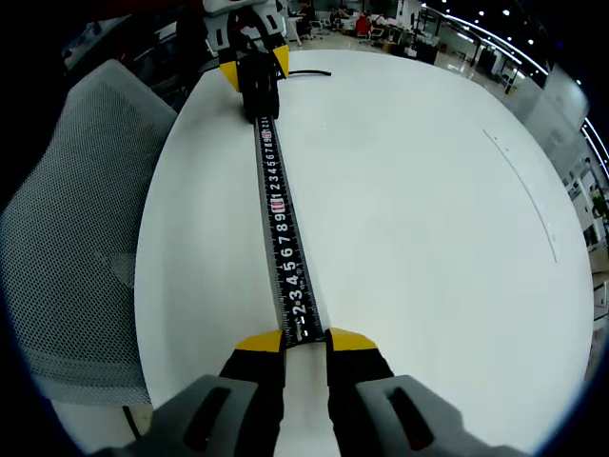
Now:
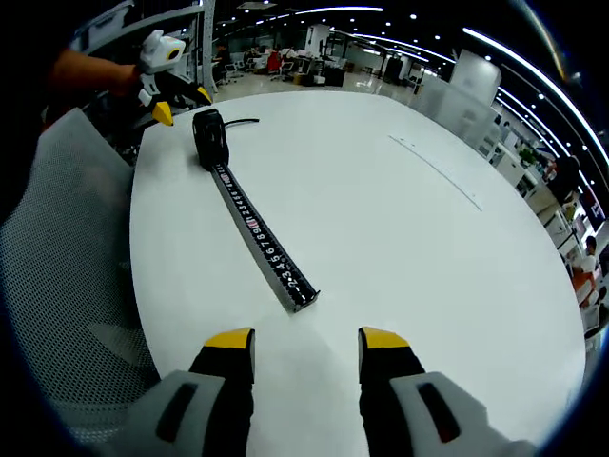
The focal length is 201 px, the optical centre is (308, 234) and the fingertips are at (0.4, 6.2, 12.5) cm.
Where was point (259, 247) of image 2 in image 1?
[271, 230]
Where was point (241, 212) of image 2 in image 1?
[268, 185]
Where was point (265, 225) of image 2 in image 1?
[292, 209]
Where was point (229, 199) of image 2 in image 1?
[261, 164]
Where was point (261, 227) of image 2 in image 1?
[286, 211]
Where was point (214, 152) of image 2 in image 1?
[260, 102]
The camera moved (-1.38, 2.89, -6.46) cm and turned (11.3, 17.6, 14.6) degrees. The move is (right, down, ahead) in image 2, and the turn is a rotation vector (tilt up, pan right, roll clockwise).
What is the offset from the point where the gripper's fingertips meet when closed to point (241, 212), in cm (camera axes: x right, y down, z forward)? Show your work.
Same point in image 1: (268, 185)
Lens distortion: small
Corrected for the turn = (268, 185) rotated by (-11.3, -17.6, -14.6) degrees = (192, 243)
Parallax in x = 192 − 241 = -49 px
Pixels from centre = 192 − 308 = -116 px
Depth = (focal length × move right − pixels from centre × move ahead) ÷ parallax = (201 × (-1.38) − (-116) × (-6.46)) ÷ (-49) = (-277.38 − 749.36) ÷ (-49) = -1026.74 ÷ (-49) = 21.0 cm
Right of the camera ≈ -7.3 cm
Down from the camera ≈ -2.4 cm
From the fingertips = (right, down, depth) − fingertips = (-7.3, -2.4, 21.0) − (0.4, 6.2, 12.5) = (-7.7, -8.6, 8.5) cm
Would the fingertips close on that exact spot? no
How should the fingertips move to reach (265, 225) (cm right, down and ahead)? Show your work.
Same point in image 1: (292, 209)
Lens distortion: small
Corrected for the turn = (292, 209) rotated by (-11.3, -17.6, -14.6) degrees = (226, 262)
Parallax in x = 226 − 265 = -39 px
Pixels from centre = 226 − 308 = -82 px
Depth = (focal length × move right − pixels from centre × move ahead) ÷ parallax = (201 × (-1.38) − (-82) × (-6.46)) ÷ (-39) = (-277.38 − 529.72) ÷ (-39) = -807.1 ÷ (-39) = 20.7 cm
Right of the camera = (x − centre x) × depth ÷ focal length = (265 − 308) × 20.7 ÷ 201 = -4.4 cm
Down from the camera = (y − centre y) × depth ÷ focal length = (225 − 234) × 20.7 ÷ 201 = -0.9 cm
From the fingertips = (right, down, depth) − fingertips = (-4.4, -0.9, 20.7) − (0.4, 6.2, 12.5) = (-4.8, -7.1, 8.2) cm
Would the fingertips close on that exact spot? no
